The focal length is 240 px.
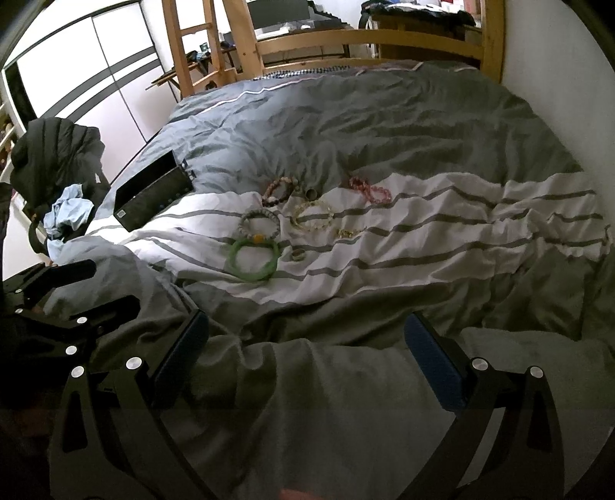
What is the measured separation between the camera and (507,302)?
211mm

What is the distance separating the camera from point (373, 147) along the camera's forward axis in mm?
400

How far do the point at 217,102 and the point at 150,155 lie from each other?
0.303 meters

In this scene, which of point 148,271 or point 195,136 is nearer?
point 148,271

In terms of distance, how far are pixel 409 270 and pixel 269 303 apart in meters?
0.173

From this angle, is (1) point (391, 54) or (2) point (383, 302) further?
(1) point (391, 54)

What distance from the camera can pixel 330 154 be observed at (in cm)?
41.2

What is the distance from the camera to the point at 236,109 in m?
0.616

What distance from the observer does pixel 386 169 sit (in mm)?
363

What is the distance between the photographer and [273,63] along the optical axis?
175.7 centimetres

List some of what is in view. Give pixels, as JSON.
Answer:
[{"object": "headboard", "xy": [369, 39]}, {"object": "dark jacket", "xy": [54, 154]}]

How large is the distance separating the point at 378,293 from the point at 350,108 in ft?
1.528

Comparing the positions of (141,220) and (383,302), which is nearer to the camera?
(383,302)

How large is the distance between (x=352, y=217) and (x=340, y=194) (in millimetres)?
46

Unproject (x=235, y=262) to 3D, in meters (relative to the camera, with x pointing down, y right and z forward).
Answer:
(0.020, -0.103, 0.330)

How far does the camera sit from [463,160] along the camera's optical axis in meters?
0.351

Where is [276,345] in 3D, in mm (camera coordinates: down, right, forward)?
(87, -29, 202)

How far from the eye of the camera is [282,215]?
352 millimetres
